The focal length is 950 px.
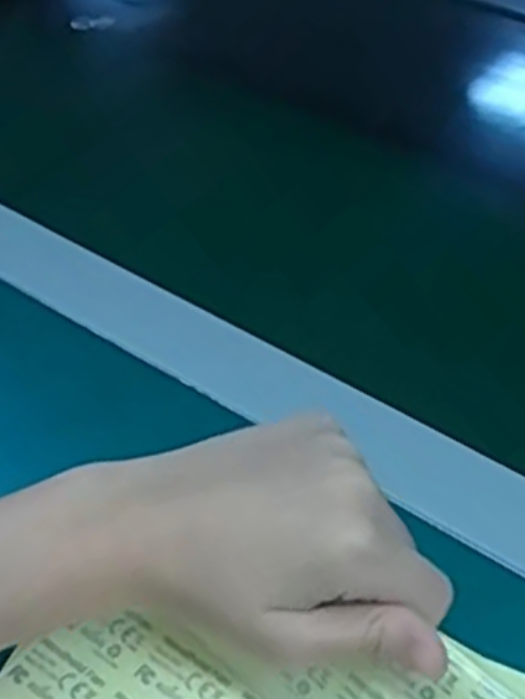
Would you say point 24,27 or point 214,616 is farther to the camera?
point 24,27

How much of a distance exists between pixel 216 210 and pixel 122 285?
0.361 metres

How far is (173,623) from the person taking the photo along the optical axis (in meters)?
0.334

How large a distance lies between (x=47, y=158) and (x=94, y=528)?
565 mm

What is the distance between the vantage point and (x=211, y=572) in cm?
27.9

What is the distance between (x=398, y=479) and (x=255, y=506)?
0.339 feet

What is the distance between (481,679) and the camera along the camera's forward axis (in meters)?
0.281

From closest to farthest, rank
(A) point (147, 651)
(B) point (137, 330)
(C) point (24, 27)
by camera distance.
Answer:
(A) point (147, 651) → (B) point (137, 330) → (C) point (24, 27)

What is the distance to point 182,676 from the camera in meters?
0.321

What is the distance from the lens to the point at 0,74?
777mm

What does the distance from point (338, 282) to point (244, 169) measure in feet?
0.462

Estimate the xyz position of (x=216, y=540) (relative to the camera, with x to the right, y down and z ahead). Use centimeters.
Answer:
(-1.3, 5.6, 28.2)

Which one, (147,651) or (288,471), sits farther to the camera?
(147,651)

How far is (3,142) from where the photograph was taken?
79.8cm

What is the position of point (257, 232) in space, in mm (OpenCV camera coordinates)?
(-4, -103, 836)

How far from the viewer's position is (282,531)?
27.7cm

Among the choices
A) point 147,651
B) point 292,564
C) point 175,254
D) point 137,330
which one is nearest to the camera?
point 292,564

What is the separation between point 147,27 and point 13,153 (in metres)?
0.153

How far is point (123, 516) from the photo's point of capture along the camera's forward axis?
292mm

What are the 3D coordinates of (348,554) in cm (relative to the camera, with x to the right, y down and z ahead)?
(2.5, 5.9, 27.2)

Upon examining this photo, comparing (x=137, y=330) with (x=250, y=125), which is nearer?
(x=137, y=330)

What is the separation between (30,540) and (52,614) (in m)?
0.023

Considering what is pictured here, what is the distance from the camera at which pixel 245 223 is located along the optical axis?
0.830m
